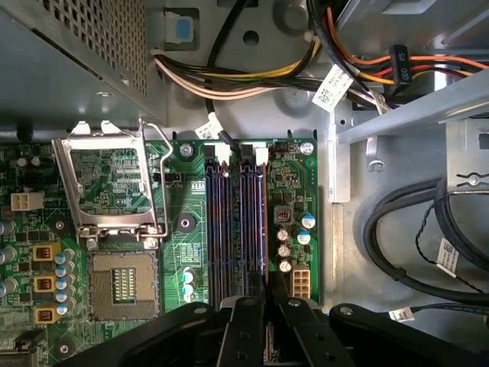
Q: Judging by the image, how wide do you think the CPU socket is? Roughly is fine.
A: ~41 millimetres
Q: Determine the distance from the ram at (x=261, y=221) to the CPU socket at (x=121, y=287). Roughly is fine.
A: ~93 millimetres
